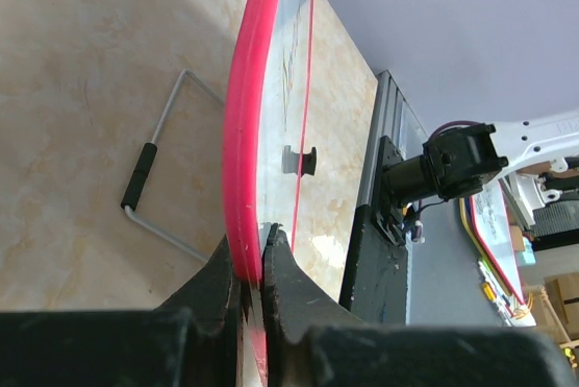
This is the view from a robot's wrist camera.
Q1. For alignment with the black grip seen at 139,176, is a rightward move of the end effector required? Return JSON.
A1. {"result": false}

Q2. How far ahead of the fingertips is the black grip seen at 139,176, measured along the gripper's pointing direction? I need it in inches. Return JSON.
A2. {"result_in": 3.9}

